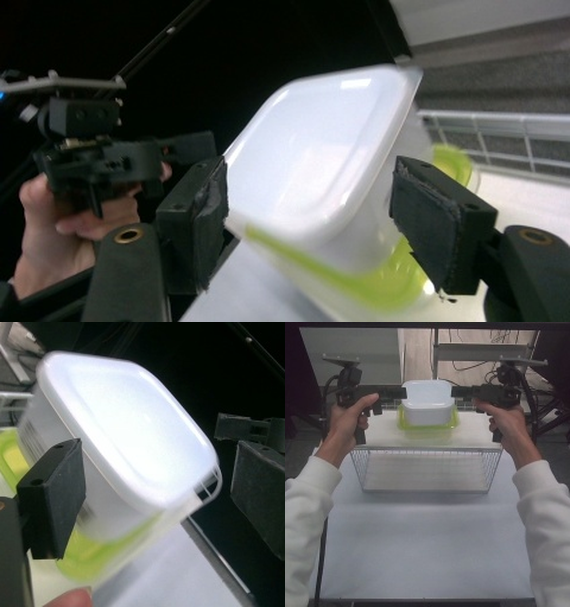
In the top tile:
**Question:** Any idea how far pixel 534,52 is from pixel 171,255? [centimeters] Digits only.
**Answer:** 165.1

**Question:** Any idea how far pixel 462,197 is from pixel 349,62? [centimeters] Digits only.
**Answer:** 147.2

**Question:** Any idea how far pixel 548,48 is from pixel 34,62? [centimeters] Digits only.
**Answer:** 188.3

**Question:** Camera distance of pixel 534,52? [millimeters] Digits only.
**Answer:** 1225

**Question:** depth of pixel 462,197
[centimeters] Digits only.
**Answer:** 6.6

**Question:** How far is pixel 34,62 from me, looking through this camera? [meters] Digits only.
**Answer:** 0.894

